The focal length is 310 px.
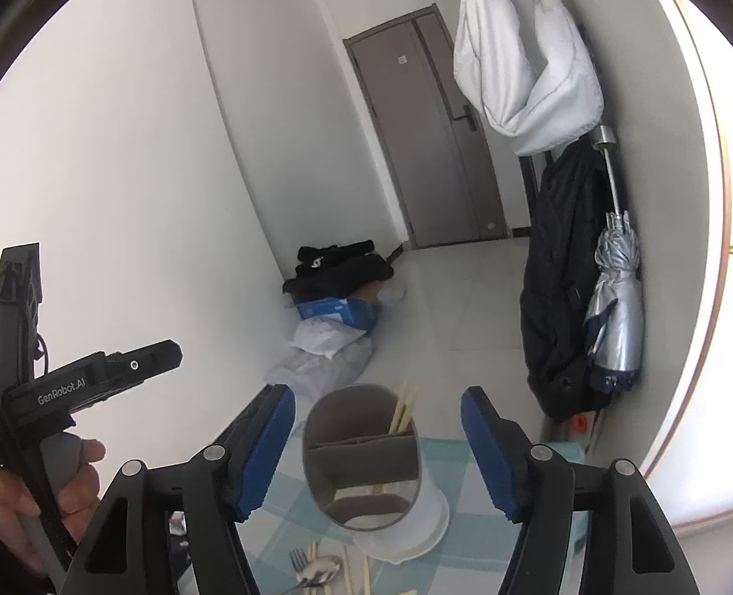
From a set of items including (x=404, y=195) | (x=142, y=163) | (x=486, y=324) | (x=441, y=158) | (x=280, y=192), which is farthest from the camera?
(x=404, y=195)

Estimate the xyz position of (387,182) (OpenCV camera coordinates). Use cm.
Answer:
(16.7, -95.7, 242.8)

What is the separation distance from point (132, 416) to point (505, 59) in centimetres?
130.4

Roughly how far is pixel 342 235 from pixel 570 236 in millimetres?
1691

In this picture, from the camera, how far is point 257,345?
128.2 cm

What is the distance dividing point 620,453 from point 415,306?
54.95 inches

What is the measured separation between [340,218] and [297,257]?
49.4cm

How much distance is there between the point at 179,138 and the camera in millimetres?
963

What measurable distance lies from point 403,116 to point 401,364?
1.921 m

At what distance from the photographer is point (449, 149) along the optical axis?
210.4 cm

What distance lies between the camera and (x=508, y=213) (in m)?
2.142

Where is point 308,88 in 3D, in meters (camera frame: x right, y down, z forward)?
(-0.397, -1.385, 1.673)

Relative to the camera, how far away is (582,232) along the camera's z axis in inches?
12.25

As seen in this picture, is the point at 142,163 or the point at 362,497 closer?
the point at 362,497

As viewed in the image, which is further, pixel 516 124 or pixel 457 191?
pixel 457 191

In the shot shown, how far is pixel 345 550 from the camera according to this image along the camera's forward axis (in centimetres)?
26.4

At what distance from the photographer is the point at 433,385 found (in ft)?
3.520

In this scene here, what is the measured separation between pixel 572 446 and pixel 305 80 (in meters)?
2.218

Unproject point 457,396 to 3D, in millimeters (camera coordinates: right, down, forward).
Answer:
(310, 338, 985)

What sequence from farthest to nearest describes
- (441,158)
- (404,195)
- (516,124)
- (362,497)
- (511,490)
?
(404,195)
(441,158)
(516,124)
(362,497)
(511,490)

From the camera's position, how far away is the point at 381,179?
7.942 ft

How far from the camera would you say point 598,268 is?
1.012 feet

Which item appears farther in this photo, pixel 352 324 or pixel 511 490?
pixel 352 324
